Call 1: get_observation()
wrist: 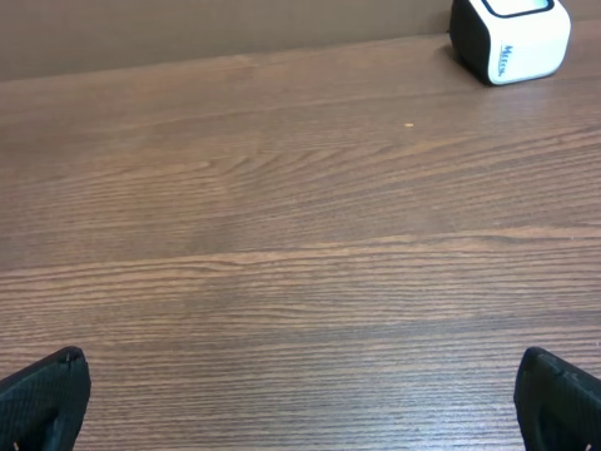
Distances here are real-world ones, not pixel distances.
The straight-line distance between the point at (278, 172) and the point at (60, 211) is 20 cm.
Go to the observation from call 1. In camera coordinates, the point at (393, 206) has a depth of 33 cm.
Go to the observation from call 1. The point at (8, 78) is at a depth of 64 cm.
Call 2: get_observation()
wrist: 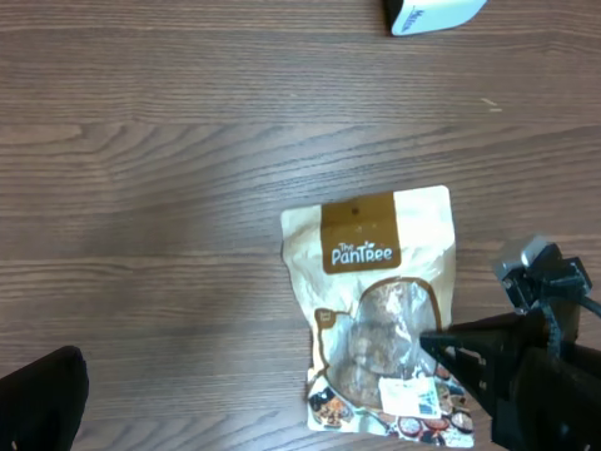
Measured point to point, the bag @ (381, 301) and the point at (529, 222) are 20 cm apart.
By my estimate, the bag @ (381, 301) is 37 cm from the camera.
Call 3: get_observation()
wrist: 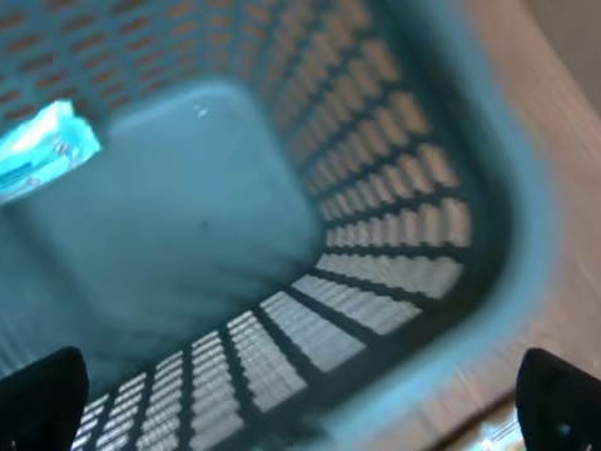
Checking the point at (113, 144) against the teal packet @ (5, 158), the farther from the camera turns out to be the point at (113, 144).
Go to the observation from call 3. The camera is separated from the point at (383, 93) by 25 cm.
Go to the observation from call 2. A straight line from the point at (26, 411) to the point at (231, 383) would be 35 cm long.
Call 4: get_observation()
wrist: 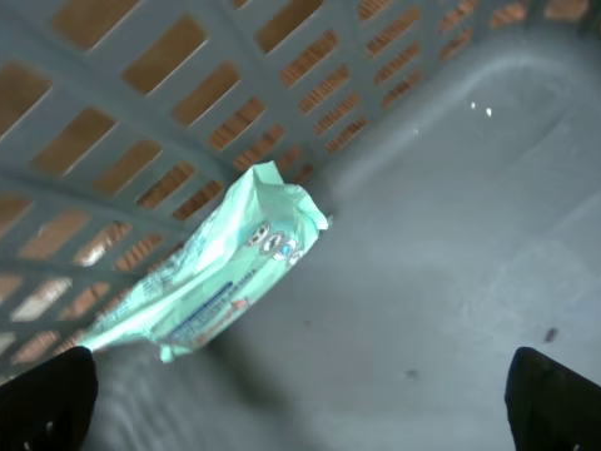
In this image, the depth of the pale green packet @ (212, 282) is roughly 19 cm.
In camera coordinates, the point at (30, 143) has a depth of 11 cm.
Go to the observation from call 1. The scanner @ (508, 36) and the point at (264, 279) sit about 36 cm from each other.
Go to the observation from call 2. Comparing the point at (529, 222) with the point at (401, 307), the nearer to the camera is the point at (401, 307).
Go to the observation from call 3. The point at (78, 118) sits 35 cm from the camera.
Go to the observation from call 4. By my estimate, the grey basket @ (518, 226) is 21 cm from the camera.
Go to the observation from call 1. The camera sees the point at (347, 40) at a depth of 58 cm.
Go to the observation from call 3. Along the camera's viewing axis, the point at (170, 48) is 33 cm out.
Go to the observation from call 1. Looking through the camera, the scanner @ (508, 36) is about 42 cm away.
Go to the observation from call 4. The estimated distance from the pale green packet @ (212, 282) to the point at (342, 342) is 8 cm.
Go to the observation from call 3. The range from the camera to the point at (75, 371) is 9 cm.
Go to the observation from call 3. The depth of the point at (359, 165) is 32 cm.
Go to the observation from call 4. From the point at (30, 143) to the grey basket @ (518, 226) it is 22 cm.
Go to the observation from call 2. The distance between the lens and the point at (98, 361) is 38 cm.
